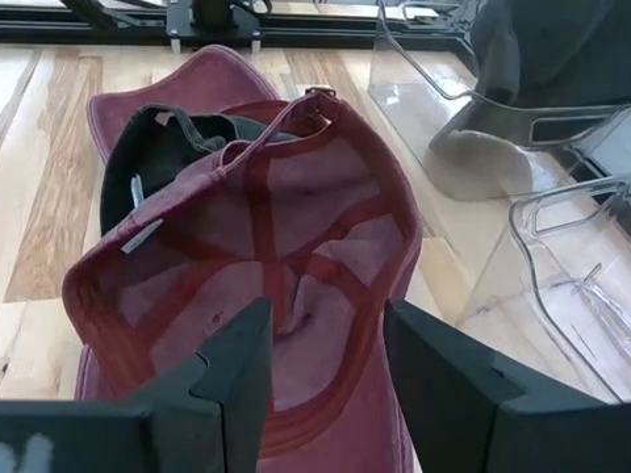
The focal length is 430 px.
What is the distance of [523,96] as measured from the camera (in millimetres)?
374

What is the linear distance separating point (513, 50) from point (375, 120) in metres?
0.19

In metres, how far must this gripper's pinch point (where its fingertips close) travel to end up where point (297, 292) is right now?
0.16

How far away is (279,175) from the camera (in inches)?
11.08

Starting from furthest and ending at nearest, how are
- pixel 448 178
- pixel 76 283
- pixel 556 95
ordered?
pixel 448 178 → pixel 556 95 → pixel 76 283

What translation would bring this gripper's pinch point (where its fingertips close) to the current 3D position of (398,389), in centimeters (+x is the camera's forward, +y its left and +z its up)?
(-1.4, -1.5, -1.5)

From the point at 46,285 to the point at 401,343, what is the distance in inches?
11.31

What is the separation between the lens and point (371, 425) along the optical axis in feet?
0.67

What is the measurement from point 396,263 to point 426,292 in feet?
0.37

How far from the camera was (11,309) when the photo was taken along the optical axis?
27.4 centimetres

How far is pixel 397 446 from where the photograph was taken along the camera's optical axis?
19.5 cm

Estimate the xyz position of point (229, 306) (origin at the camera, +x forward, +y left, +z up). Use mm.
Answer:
(258, 53, -43)

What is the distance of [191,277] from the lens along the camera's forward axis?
26.6 cm

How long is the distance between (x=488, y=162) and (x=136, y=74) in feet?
1.37

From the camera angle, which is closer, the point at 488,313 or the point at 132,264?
the point at 132,264

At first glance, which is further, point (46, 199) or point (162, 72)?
point (162, 72)

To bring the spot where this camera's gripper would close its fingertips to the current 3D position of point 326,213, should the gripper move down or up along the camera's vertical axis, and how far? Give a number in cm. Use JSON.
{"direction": "up", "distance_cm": 3.4}

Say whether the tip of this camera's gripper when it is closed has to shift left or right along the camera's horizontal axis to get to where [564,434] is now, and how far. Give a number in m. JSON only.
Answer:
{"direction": "right", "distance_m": 0.024}

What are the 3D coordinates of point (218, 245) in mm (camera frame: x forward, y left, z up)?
(284, 65, -6)

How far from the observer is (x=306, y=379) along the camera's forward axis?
0.25 metres

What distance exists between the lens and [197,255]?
27.6 centimetres

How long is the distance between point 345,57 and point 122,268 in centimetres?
48.1

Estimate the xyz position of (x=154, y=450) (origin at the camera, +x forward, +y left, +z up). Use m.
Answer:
(0.036, 0.014, -0.019)

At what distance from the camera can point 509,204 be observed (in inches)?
17.03

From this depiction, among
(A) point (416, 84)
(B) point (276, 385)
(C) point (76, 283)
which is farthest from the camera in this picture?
(A) point (416, 84)

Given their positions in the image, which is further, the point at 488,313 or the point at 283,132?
the point at 488,313
